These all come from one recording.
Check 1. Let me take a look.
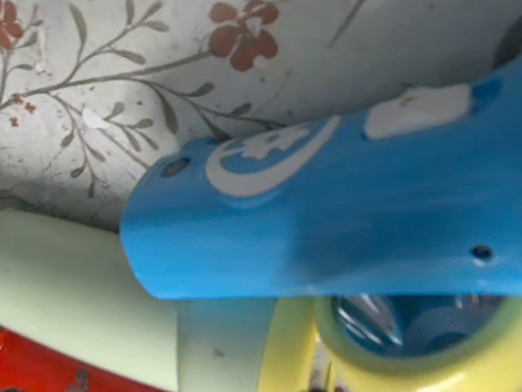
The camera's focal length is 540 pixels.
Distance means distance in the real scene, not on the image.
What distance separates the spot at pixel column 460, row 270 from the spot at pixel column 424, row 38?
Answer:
4.6 centimetres
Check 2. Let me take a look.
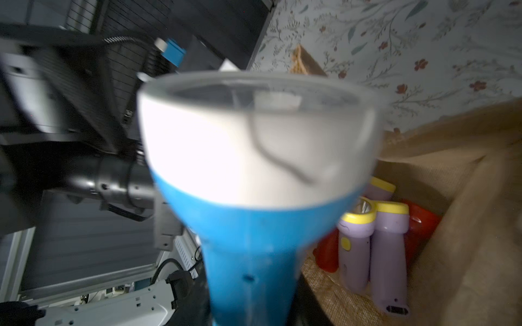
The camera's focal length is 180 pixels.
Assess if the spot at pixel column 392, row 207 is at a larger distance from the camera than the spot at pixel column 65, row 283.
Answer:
no
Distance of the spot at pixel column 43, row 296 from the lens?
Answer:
53.6 centimetres
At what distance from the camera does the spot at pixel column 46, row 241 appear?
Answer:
49.1 centimetres
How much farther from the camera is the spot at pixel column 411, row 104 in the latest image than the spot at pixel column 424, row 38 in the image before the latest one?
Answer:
16.7 centimetres
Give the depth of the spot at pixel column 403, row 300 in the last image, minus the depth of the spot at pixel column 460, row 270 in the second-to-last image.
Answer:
10.8 centimetres
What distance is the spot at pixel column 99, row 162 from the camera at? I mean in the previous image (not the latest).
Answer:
16.9 centimetres
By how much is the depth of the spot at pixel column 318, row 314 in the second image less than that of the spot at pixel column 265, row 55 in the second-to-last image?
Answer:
6.8 centimetres
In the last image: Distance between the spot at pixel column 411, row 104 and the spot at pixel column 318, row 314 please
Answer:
34.1 centimetres
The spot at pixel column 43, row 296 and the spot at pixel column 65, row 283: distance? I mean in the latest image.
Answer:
4.9 centimetres
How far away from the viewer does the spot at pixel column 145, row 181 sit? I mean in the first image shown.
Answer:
13.3 centimetres
